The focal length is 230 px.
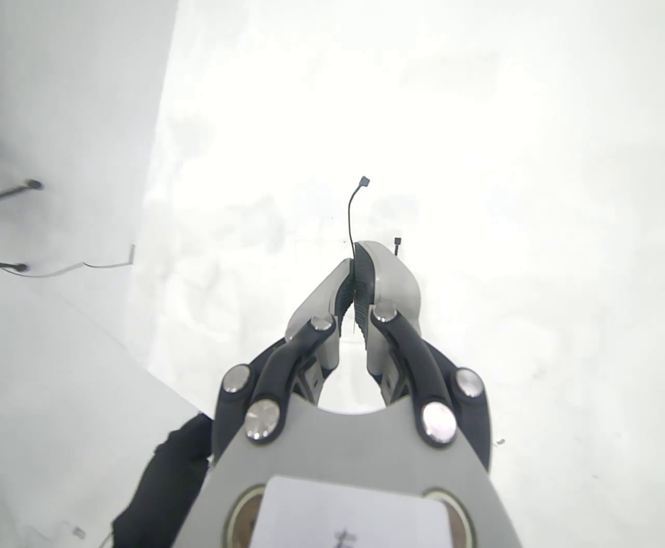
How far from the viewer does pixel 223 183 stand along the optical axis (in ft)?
0.831

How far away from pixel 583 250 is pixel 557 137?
0.088 meters

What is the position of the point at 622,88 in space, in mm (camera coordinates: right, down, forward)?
(188, -117, 160)

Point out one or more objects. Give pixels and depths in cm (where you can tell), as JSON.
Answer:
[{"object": "zip tie", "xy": [363, 182]}, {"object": "white table", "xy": [468, 154], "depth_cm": 19.0}]

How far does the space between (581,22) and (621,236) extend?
155 millimetres

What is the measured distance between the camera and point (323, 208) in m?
0.229

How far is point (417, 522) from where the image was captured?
44 mm

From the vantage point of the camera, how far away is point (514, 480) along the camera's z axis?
0.722 ft

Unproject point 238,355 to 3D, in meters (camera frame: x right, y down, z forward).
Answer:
(-0.142, 0.123, 0.288)

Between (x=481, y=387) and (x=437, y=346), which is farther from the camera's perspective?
(x=437, y=346)

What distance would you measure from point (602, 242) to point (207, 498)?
10.29 inches

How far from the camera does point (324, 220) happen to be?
23.0cm

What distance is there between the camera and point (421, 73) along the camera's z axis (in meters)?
0.190

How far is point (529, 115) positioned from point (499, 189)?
0.182ft

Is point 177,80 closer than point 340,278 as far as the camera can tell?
No

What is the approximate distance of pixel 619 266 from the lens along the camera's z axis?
175mm

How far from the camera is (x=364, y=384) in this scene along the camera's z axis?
24.9 cm
